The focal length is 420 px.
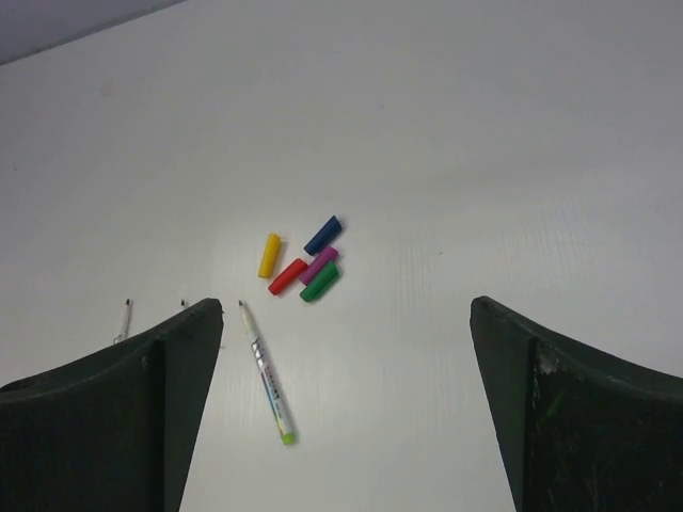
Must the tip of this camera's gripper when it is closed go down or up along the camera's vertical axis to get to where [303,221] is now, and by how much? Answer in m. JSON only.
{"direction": "up", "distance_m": 0.054}

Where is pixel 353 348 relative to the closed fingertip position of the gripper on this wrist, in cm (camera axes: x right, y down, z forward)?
(0.5, 5.5, 19.6)

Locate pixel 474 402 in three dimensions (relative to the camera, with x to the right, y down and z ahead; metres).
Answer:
(0.091, 0.102, 0.303)

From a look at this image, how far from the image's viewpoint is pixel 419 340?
1.080 ft

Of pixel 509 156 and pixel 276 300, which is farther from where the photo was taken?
pixel 276 300

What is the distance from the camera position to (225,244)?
1.383 feet

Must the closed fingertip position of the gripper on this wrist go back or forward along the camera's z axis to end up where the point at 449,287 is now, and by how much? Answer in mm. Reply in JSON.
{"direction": "forward", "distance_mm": 184}

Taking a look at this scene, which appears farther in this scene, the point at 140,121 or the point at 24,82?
the point at 24,82

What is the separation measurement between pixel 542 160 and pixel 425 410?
0.219m

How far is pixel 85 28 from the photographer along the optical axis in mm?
664

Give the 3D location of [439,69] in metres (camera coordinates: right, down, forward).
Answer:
(0.086, -0.183, 0.397)

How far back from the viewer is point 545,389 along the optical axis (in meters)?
0.094

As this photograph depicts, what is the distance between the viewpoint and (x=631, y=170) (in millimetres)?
312

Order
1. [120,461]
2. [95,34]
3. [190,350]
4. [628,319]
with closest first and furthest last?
[120,461]
[190,350]
[628,319]
[95,34]

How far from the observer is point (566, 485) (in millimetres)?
86

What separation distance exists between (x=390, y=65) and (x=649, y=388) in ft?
1.357

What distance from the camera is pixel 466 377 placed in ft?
1.017

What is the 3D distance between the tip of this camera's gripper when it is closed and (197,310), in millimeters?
50

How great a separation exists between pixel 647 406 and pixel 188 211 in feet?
1.486

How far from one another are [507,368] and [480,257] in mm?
227

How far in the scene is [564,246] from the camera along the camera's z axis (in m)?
0.313

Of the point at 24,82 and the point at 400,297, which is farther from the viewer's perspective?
the point at 24,82

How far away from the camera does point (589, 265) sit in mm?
303

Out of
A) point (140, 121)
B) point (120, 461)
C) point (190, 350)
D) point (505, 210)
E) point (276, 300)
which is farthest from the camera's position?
point (140, 121)

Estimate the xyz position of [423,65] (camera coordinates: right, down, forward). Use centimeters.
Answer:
(7.3, -19.1, 40.5)

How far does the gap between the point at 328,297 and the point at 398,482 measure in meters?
0.155

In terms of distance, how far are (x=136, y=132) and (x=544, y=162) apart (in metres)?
0.471
